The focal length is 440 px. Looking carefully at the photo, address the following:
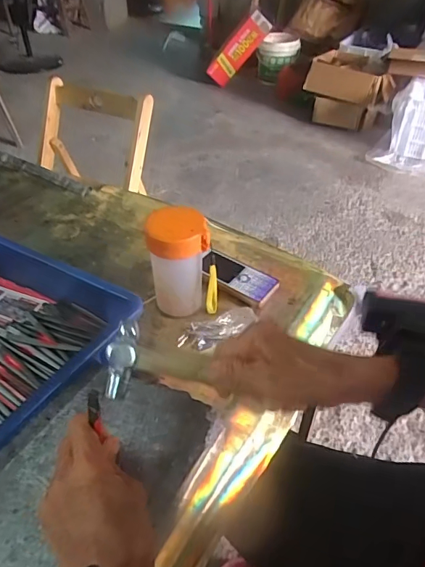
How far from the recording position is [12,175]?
32.55 inches

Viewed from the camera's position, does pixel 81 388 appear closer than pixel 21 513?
No

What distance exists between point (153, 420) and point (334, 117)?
2.31 meters

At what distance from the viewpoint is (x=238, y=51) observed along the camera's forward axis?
2645mm

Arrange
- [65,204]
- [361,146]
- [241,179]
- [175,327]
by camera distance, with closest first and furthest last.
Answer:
[175,327]
[65,204]
[241,179]
[361,146]

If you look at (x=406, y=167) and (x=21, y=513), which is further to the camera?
(x=406, y=167)

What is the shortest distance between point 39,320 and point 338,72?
2.20 m

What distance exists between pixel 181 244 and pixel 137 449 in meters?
0.21

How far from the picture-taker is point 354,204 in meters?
1.78

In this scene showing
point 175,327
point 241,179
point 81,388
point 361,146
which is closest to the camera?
point 81,388

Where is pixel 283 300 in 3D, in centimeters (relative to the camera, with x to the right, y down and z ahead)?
(9.6, 2.3, 59.6)

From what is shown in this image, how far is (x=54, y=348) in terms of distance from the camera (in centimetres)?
48.2

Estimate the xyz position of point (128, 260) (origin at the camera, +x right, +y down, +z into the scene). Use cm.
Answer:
(-12.4, -3.4, 65.3)

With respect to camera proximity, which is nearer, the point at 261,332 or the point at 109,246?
the point at 261,332

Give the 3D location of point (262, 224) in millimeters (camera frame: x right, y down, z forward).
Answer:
(189, -225, 1682)

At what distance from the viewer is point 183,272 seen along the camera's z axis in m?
0.54

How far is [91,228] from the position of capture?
2.336 ft

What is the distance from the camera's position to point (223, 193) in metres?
1.86

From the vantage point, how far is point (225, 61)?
2.66 metres

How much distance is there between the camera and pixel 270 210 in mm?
1756

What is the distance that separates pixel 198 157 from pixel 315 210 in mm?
620

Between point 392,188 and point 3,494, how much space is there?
1.85 metres

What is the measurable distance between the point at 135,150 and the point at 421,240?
41.98 inches
